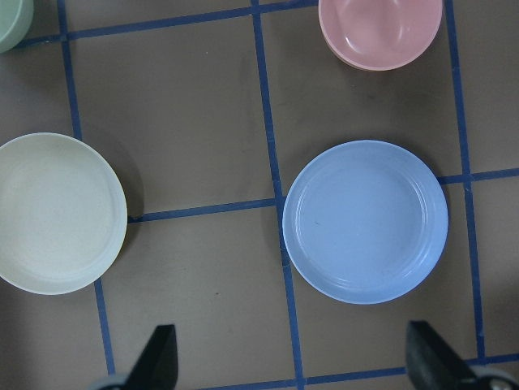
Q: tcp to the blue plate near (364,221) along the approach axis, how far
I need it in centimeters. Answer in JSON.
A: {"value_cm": 31.8}
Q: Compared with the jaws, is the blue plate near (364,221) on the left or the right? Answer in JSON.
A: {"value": "right"}
